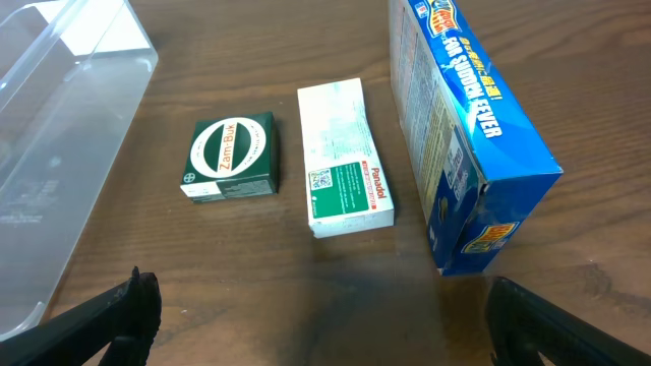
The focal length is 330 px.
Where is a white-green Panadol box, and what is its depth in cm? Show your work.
Pixel: (349, 196)
Endpoints: (305, 164), (376, 151)
Size in pixels = sqrt((376 - 305)^2 + (164 - 151)^2) = 72 px
Real size: about 4.7 cm
Depth = focal length * real size / size in pixels = 330 * 4.7 / 72 = 21.5 cm
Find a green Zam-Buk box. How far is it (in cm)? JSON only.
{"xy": [231, 166], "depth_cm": 22.7}
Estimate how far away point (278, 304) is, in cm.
19.4
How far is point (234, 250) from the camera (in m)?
0.218
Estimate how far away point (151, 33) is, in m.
0.390
